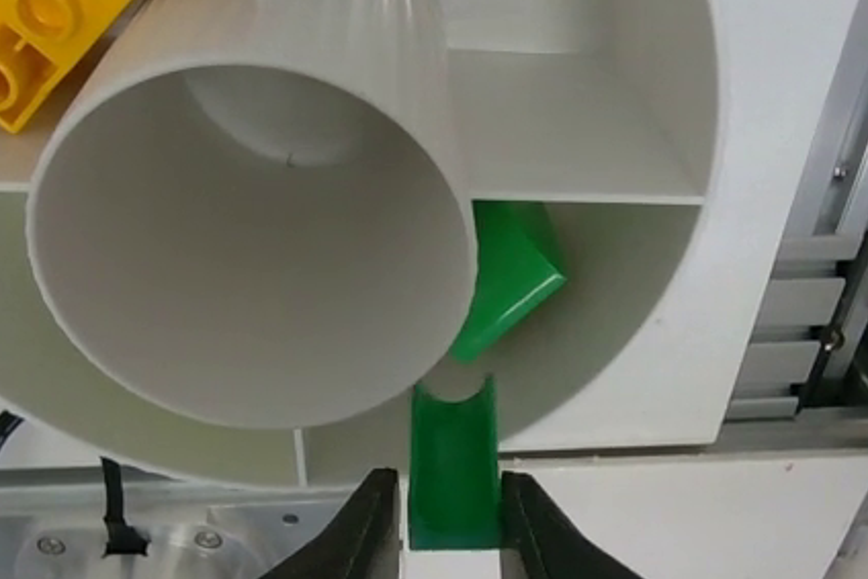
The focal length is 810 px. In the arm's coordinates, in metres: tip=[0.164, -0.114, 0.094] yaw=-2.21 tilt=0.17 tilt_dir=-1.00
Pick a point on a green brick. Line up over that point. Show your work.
Green brick: at (455, 463)
Going straight down, the gripper lands at: (426, 190)
Error right in the picture ≈ 0.001 m
Error up in the picture ≈ 0.013 m, after correcting for the viewing angle (in raw pixels, the point is below the landing spot)
Picture right, in the arm's axes = (cos(yaw), sin(yaw)) = (cos(-2.21), sin(-2.21)) = (-0.597, -0.803)
Picture up, in the arm's axes = (-sin(yaw), cos(yaw)) = (0.803, -0.597)
Move = error right × picture right + error up × picture up = 0.001 × (-0.597, -0.803) + 0.013 × (0.803, -0.597) = (0.010, -0.009) m
New position = tip + move = (0.164, -0.114) + (0.010, -0.009) = (0.174, -0.123) m
Length of the move = √(0.010² + (-0.009)²) = 0.013 m
Lined up to begin with (within 0.02 m)? 0.013 < 0.02, so yes
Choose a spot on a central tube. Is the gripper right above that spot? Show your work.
Central tube: at (254, 248)
Going straight down, the gripper lands at: (426, 190)
Error right in the picture ≈ -0.036 m
Error up in the picture ≈ 0.027 m, after correcting for the viewing angle (in raw pixels, the point is below the landing spot)
Picture right, in the arm's axes = (cos(yaw), sin(yaw)) = (cos(-2.21), sin(-2.21)) = (-0.597, -0.803)
Picture up, in the arm's axes = (-sin(yaw), cos(yaw)) = (0.803, -0.597)
Move = error right × picture right + error up × picture up = -0.036 × (-0.597, -0.803) + 0.027 × (0.803, -0.597) = (0.043, 0.013) m
New position = tip + move = (0.164, -0.114) + (0.043, 0.013) = (0.207, -0.101) m
Length of the move = √(0.043² + 0.013²) = 0.045 m
Lined up (within 0.02 m)? 0.045 ≥ 0.02, so no
